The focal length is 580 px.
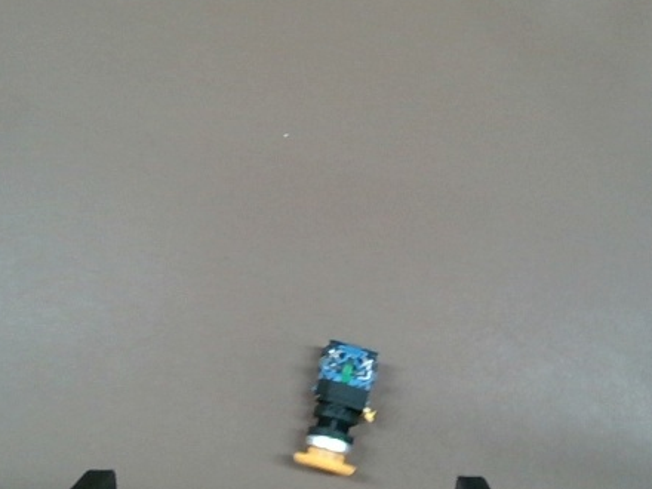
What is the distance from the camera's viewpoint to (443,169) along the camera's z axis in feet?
1.419

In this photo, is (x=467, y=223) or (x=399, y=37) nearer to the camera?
(x=467, y=223)

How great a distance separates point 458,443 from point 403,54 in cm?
29.7

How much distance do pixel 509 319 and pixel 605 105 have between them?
0.622 ft

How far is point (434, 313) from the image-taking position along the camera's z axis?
39.7 cm

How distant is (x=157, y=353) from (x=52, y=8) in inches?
11.74

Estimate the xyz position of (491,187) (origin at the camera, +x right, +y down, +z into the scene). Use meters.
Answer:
(0.122, -0.042, 0.428)

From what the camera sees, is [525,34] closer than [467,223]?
No

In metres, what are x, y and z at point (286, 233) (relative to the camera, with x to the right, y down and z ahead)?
(-0.028, -0.007, 0.415)

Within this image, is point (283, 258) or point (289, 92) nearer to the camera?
point (283, 258)

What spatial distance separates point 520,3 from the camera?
0.480 m

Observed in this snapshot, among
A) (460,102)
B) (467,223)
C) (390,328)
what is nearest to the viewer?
(390,328)

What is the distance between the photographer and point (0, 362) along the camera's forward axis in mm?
383

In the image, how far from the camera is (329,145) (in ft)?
1.435

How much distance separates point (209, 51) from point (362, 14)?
12.6cm

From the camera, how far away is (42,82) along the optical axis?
0.453 metres

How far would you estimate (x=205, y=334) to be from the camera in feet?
1.282

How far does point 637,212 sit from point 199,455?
0.356 metres

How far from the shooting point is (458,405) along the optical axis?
0.377m

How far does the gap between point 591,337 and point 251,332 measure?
0.773 feet

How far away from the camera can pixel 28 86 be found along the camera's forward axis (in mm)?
452

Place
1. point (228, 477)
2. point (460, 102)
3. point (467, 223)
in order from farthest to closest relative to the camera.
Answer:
1. point (460, 102)
2. point (467, 223)
3. point (228, 477)

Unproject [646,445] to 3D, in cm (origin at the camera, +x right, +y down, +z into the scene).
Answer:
(21.3, 13.3, 36.9)
